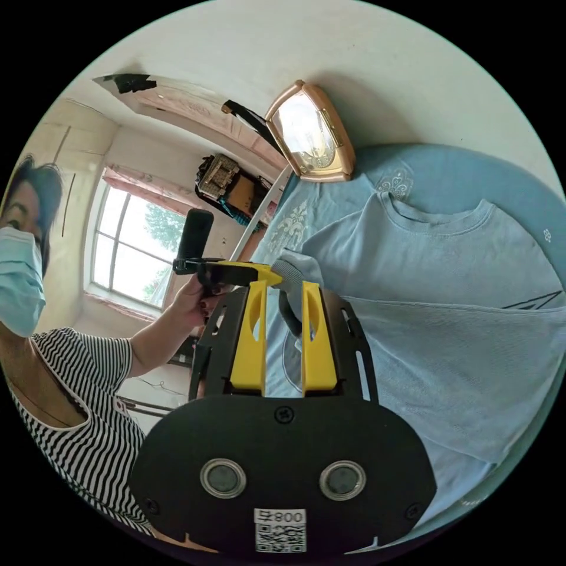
What's the camera depth reading for the point at column 286, row 377 in meters? Roughly is fine. Return JSON. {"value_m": 0.49}
Given the point at column 308, row 212 and the point at column 161, row 167, return the one farther from the camera. Return JSON. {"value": "point at column 161, row 167"}
how far is it the point at column 303, row 245 to the point at column 390, row 405
Answer in meters. Roughly is fine. Return JSON. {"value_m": 0.54}
How much farther off is the point at column 303, row 245 than the point at column 390, row 405 in meters? Roughly is fine. Return JSON. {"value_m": 0.35}
Depth check: which is nearer the camera, the point at column 418, row 253 or the point at column 312, row 212? Return JSON. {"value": "point at column 418, row 253"}
